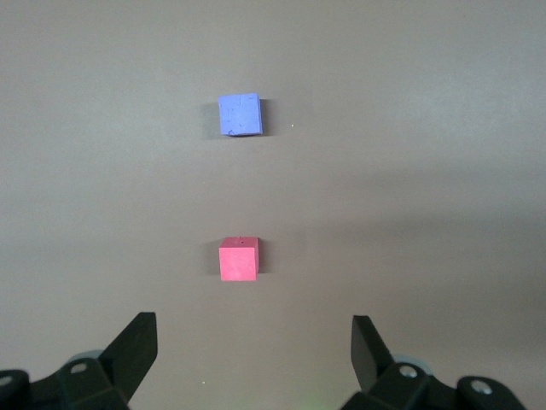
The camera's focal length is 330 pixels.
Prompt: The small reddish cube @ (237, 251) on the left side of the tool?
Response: yes

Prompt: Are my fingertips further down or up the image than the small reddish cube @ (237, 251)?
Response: In the image, the fingertips appear further down.

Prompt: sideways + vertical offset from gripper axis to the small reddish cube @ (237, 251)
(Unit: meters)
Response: Go 0.054 meters left and 0.043 meters down.

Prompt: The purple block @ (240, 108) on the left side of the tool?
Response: yes

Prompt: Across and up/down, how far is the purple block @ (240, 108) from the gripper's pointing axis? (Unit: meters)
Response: You'd move 0.045 meters left and 0.184 meters up.

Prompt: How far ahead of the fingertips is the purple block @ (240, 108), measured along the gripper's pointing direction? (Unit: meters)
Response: The purple block @ (240, 108): 0.360 meters.

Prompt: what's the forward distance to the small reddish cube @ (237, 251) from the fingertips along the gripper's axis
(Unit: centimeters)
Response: Roughly 38.4 centimeters.

